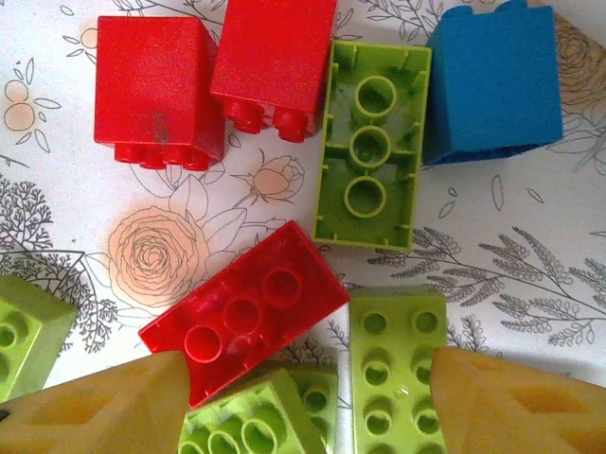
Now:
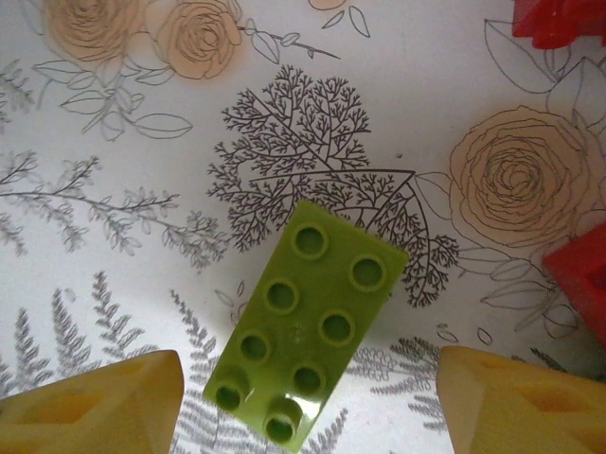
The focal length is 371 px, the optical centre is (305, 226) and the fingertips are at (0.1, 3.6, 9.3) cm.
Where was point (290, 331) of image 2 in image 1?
out of view
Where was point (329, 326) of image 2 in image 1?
out of view
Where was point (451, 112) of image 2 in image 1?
[107, 209]
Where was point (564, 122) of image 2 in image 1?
[180, 218]
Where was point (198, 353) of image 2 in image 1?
out of view
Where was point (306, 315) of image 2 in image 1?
out of view
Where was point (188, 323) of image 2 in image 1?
out of view
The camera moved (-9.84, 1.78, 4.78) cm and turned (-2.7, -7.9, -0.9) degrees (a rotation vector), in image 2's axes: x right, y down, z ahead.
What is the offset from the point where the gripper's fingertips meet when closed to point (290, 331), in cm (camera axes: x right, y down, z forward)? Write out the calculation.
Match in image 1: out of view, so can't triangulate
Depth by eye ≈ 9.8 cm
Right of the camera = (x − centre x) × depth / focal length = (290 − 305) × 9.8 / 371 = -0.4 cm
Down from the camera = (y − centre y) × depth / focal length = (331 − 226) × 9.8 / 371 = 2.8 cm
Offset = (right, down, depth) − fingertips = (-0.4, 2.8, 9.8) − (0.1, 3.6, 9.3) = (-0.5, -0.8, 0.5) cm
If I closed now, would that point be between the fingertips? maybe
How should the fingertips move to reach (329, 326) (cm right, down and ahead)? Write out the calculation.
Match in image 1: out of view, so can't triangulate
Depth by eye ≈ 9.6 cm
Right of the camera = (x − centre x) × depth / focal length = (329 − 305) × 9.6 / 371 = 0.6 cm
Down from the camera = (y − centre y) × depth / focal length = (326 − 226) × 9.6 / 371 = 2.6 cm
Offset = (right, down, depth) − fingertips = (0.6, 2.6, 9.6) − (0.1, 3.6, 9.3) = (0.5, -1.0, 0.3) cm
If I closed now, would that point be between the fingertips? maybe
